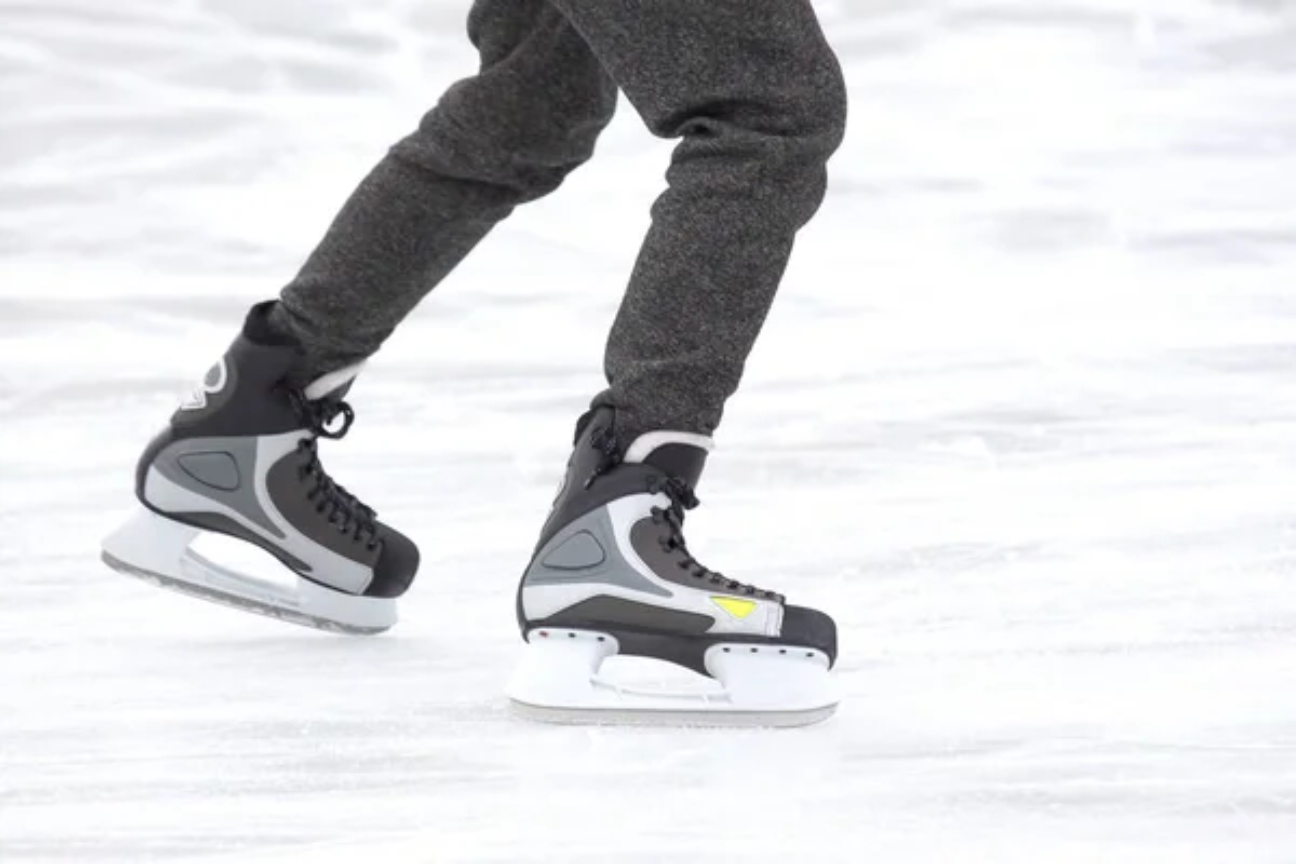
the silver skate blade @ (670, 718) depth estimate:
275 cm
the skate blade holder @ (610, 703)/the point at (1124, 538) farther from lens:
The point at (1124, 538)
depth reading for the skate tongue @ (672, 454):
283 cm
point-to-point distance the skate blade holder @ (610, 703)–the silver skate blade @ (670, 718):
6 cm
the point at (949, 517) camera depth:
356 cm
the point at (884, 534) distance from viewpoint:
348 cm
